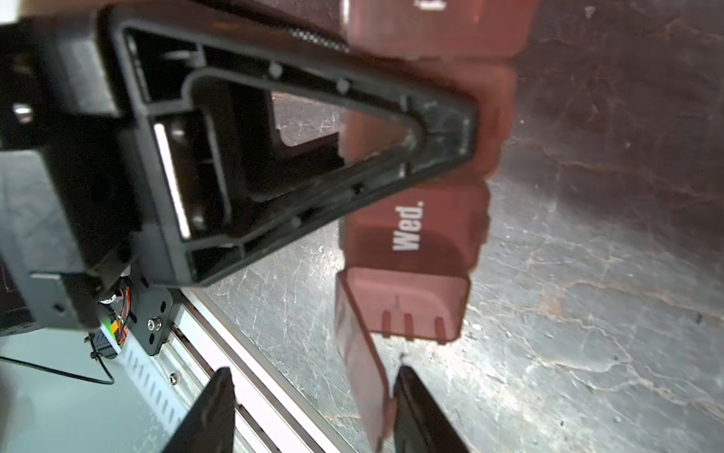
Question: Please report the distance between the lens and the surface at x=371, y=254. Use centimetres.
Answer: 11.5 cm

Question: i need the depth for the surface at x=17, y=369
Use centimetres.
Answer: 49.1 cm

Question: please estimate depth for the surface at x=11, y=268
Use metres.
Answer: 0.071 m

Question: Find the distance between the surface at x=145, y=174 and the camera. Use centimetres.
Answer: 7.8 cm

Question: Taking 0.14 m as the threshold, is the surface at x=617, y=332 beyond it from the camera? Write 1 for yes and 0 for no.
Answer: 1

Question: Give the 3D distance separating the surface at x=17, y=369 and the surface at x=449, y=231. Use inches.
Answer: 26.3 in

